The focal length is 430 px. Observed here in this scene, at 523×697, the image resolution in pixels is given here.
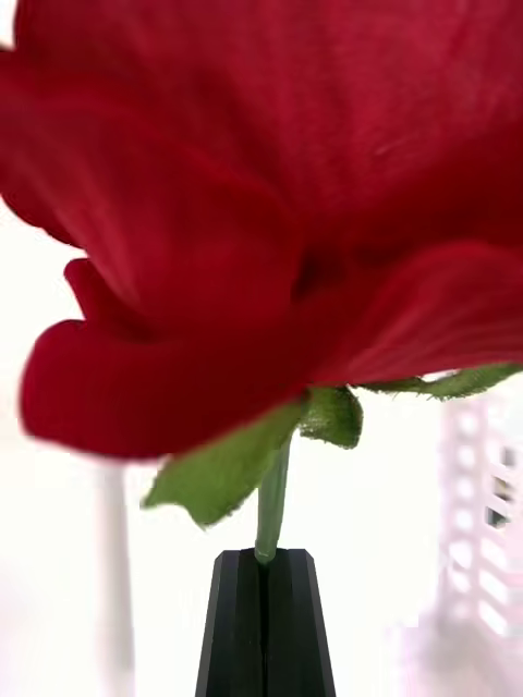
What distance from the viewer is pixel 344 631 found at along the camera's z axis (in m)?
0.33

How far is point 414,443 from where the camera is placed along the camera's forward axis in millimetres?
319

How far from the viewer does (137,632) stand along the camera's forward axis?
0.31 m

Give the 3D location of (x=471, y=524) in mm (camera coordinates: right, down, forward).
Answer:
(167, 136, 329)

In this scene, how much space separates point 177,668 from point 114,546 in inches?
4.18

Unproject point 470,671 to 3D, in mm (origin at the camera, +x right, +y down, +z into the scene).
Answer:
(166, 249, 328)

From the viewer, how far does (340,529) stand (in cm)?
31.8

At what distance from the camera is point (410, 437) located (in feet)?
1.04

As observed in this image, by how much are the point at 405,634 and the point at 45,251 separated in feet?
1.28

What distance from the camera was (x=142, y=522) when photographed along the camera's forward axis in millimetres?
302

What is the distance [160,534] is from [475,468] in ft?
0.79

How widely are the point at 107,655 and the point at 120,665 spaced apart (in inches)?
0.52

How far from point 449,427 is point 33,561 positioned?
314 millimetres

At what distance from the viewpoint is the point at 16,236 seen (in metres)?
0.27

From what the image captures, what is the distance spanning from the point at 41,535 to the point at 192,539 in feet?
0.34

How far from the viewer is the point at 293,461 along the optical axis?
0.31m

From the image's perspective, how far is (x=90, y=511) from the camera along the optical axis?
29.7 cm

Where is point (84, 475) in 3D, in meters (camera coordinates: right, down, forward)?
(-0.118, 0.087, 0.294)
